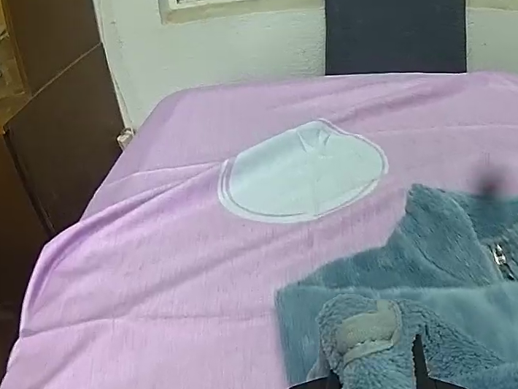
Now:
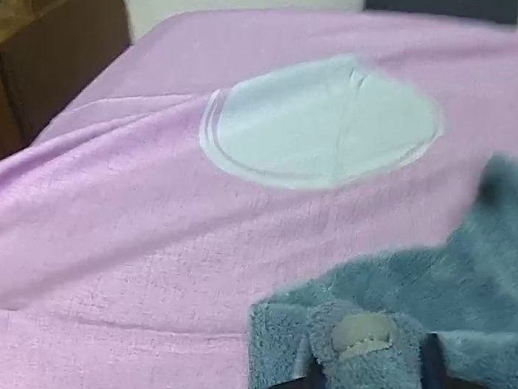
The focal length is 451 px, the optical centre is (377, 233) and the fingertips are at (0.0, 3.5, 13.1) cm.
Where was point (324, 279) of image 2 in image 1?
[315, 273]
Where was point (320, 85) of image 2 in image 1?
[297, 145]
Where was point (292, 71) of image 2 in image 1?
[277, 138]
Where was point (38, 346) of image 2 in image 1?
[137, 337]
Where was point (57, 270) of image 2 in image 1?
[138, 292]
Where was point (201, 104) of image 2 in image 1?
[216, 171]
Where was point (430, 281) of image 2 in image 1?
[377, 267]
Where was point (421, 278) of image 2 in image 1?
[372, 266]
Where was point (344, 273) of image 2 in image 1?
[327, 268]
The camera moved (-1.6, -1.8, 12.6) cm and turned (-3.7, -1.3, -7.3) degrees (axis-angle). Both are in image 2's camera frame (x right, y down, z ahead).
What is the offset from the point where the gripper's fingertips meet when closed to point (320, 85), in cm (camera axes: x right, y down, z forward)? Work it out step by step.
Match in image 1: (297, 145)
Lens distortion: too large to triangulate
Depth by eye ≈ 32.0 cm
Right of the camera ≈ -4.2 cm
Down from the camera ≈ -11.0 cm
From the fingertips = (right, down, depth) − fingertips = (-4.2, -11.0, 32.0) − (0.0, 3.5, 13.1) = (-4.2, -14.5, 18.9) cm
Between the fingers? no
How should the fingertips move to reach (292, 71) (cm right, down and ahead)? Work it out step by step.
Match in image 1: (277, 138)
Lens distortion: too large to triangulate
Depth by eye ≈ 31.7 cm
Right of the camera ≈ -6.3 cm
Down from the camera ≈ -12.1 cm
From the fingertips = (right, down, depth) − fingertips = (-6.3, -12.1, 31.7) − (0.0, 3.5, 13.1) = (-6.3, -15.6, 18.6) cm
Between the fingers? no
